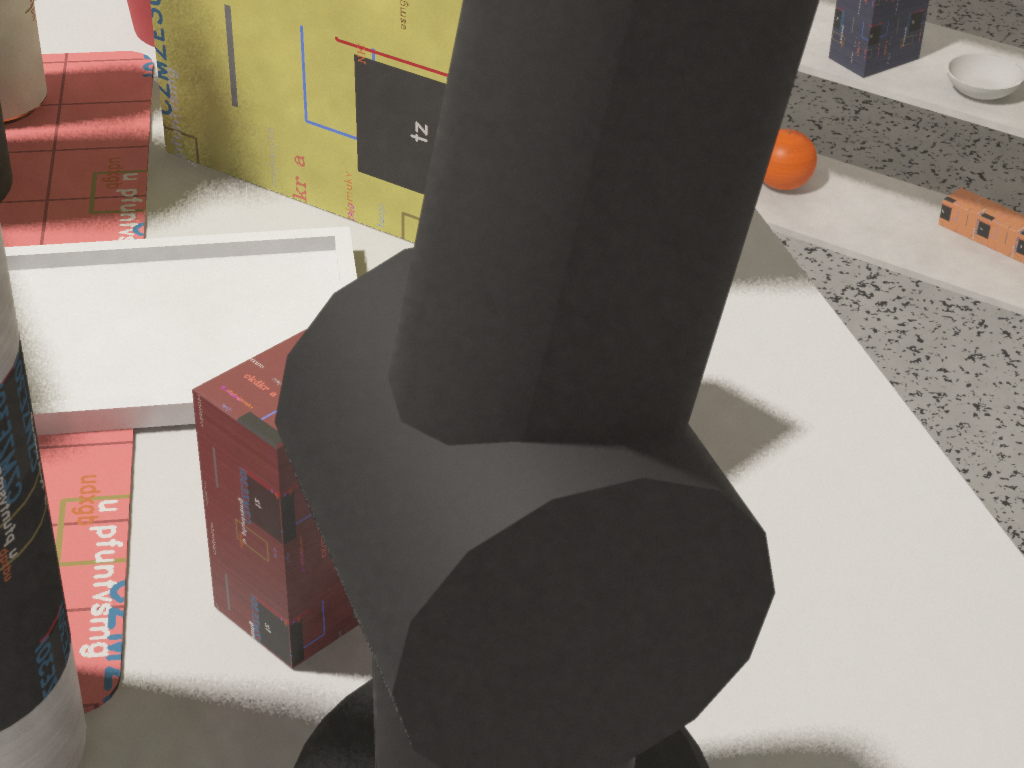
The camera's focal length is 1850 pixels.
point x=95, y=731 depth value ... 57.9cm
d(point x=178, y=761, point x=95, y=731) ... 3.0cm
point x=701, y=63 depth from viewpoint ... 35.3cm
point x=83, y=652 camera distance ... 60.3cm
